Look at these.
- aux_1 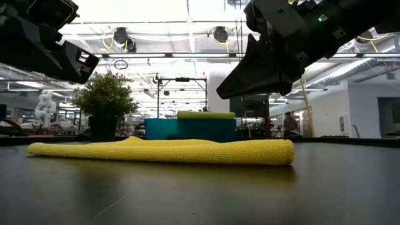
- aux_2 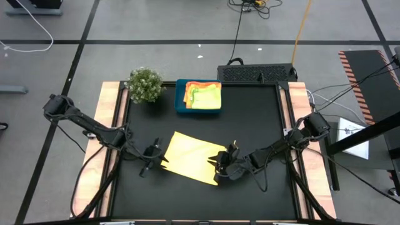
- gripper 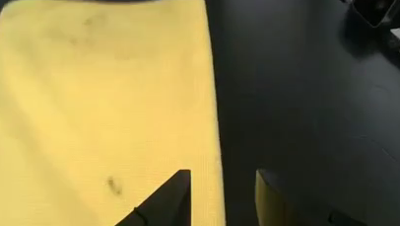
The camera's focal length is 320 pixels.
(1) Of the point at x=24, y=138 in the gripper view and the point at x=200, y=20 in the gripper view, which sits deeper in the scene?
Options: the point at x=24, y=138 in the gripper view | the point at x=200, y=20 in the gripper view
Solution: the point at x=200, y=20 in the gripper view
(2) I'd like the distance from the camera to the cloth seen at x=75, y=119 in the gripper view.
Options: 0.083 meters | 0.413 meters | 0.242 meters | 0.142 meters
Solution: 0.242 meters
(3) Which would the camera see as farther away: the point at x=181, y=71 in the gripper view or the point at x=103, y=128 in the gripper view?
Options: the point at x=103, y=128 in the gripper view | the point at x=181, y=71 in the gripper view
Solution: the point at x=181, y=71 in the gripper view
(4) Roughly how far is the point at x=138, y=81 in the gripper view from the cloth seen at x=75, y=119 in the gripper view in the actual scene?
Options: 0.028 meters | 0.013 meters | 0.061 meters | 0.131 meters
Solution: 0.061 meters
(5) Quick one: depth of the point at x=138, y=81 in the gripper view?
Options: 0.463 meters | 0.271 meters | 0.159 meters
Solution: 0.271 meters
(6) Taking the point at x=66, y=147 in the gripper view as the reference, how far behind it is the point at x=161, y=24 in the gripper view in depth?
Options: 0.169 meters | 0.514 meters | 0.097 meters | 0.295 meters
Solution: 0.097 meters
